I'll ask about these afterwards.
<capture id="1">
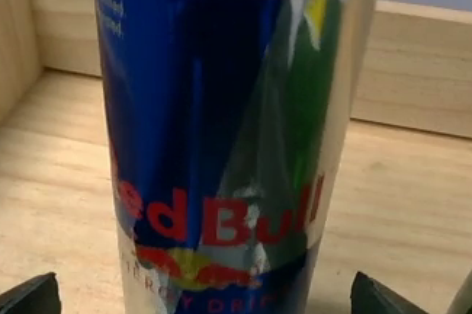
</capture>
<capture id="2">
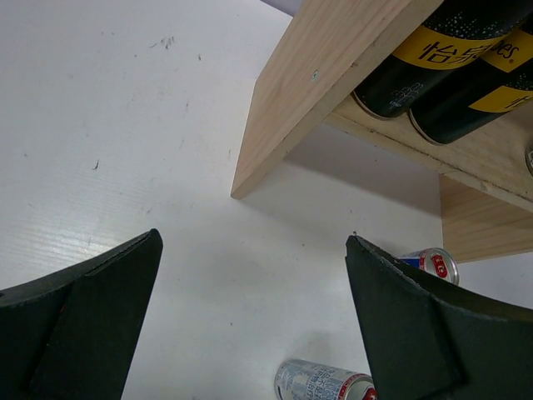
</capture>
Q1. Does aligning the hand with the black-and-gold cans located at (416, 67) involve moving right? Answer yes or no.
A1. yes

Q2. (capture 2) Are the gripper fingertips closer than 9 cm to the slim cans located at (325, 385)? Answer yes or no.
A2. no

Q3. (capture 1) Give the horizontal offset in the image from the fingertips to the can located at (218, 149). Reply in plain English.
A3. That's 0.5 cm to the right.

